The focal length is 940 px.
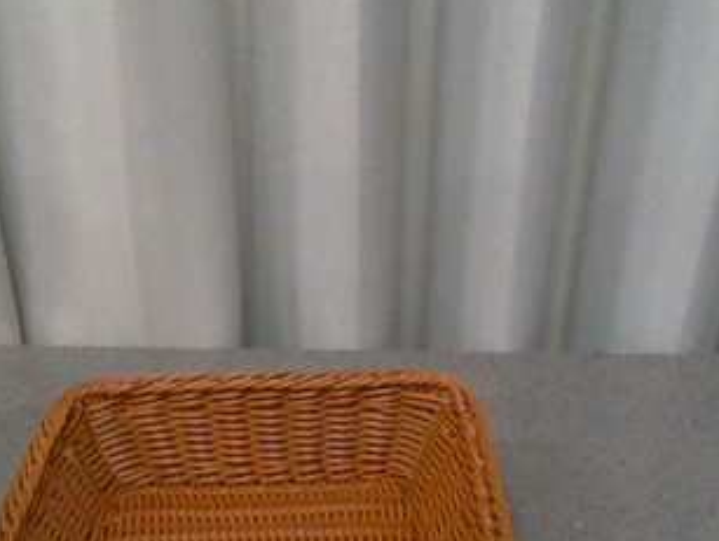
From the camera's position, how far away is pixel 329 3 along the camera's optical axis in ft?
2.022

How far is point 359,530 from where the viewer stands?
49.8cm

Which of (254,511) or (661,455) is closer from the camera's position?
(254,511)

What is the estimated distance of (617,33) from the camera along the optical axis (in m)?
0.653

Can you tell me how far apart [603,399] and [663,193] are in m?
0.152

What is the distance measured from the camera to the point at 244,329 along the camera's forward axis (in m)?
0.738

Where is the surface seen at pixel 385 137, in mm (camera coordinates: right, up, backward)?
(17, 91, -665)

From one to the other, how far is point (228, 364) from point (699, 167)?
0.362 m

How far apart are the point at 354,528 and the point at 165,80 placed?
1.049 feet

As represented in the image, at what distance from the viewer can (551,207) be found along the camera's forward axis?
68.8 centimetres

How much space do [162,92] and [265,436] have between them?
244 mm

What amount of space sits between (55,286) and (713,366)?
49.7cm

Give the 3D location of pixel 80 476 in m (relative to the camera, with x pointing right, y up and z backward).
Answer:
(-0.154, -0.113, -0.500)

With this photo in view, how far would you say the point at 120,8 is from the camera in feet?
1.961

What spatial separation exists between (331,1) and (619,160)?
0.233 meters

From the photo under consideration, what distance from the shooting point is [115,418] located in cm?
53.2

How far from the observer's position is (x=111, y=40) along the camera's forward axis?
0.609 meters

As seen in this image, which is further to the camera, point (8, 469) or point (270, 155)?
point (270, 155)

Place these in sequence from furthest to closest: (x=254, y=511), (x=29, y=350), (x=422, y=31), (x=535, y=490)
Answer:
(x=29, y=350) > (x=422, y=31) > (x=535, y=490) > (x=254, y=511)

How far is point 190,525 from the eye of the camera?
502mm

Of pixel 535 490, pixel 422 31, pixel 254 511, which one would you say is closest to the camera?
pixel 254 511

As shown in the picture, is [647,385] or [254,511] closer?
[254,511]

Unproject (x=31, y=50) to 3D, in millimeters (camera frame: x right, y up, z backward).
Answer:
(-217, 144, -625)
